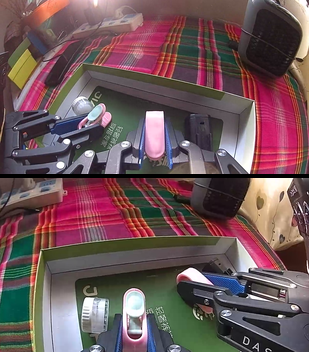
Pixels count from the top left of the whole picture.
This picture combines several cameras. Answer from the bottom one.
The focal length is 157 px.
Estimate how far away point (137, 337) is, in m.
0.107
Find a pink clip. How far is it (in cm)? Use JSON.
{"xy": [134, 321], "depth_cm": 11.1}
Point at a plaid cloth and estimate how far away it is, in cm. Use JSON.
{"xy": [92, 217], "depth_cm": 21.1}
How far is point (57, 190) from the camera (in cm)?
21.2
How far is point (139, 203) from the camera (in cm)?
25.7
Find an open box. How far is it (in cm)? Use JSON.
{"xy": [43, 283], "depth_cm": 11.6}
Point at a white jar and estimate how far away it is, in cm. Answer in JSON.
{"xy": [95, 315], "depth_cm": 10.4}
